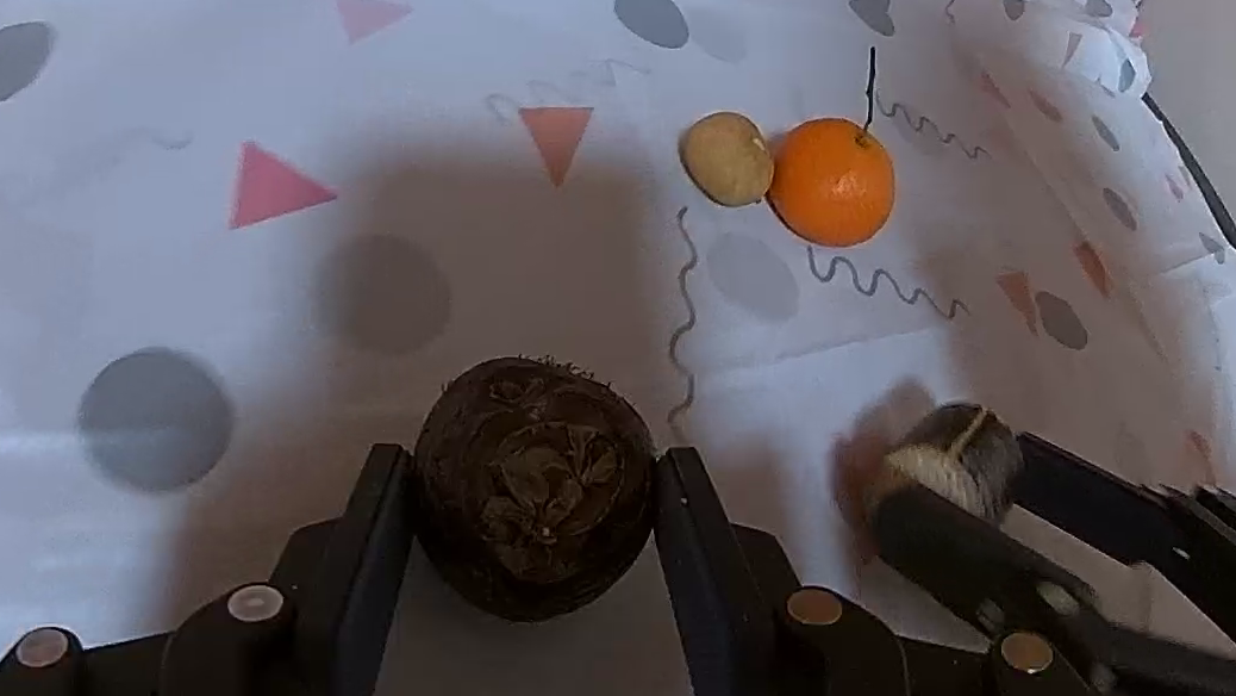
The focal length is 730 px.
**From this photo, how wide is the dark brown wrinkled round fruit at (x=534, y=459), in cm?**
3.8 centimeters.

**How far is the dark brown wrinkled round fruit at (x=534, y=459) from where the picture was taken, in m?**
0.111 meters.

